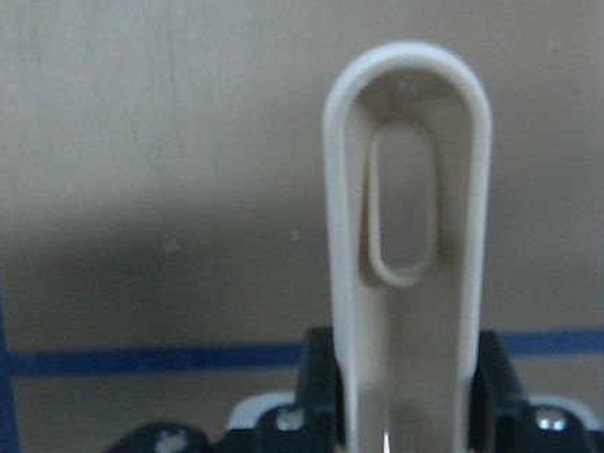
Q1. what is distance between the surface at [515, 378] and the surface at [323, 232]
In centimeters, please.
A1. 12.7 cm

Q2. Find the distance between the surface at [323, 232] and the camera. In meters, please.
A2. 0.248 m

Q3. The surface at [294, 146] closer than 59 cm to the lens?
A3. yes

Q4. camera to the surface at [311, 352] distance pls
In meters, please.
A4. 0.142 m

